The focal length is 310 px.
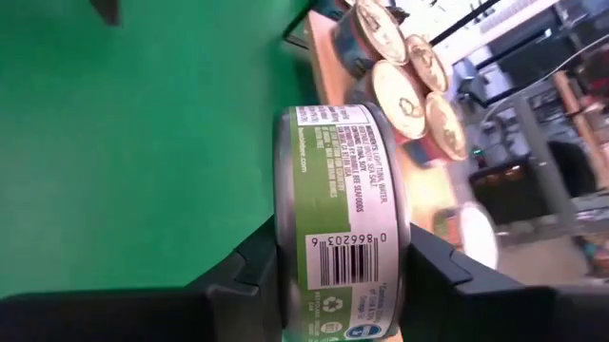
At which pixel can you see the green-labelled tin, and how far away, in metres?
[340, 237], 0.075 metres

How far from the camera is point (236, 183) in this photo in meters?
0.256

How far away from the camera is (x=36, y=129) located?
0.182 metres

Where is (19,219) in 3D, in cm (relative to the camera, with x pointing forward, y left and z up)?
(16.4, 15.6, -2.6)

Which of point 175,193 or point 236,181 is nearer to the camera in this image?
point 175,193

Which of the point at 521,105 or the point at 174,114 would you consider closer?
the point at 174,114

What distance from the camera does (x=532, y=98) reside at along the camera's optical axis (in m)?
2.596

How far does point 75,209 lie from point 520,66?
3.589 metres

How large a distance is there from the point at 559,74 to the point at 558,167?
756 mm

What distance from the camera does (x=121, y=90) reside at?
222 millimetres

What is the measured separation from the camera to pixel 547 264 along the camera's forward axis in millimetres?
2938

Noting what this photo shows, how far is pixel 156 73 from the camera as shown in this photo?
0.244 metres

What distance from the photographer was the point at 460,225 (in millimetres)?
312

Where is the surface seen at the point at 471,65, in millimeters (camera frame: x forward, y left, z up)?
(3231, -1707, 1123)

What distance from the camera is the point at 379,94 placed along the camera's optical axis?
28.1 centimetres

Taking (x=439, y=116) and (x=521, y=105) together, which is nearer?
(x=439, y=116)

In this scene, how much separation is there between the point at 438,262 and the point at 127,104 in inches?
9.13

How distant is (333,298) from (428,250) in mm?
26
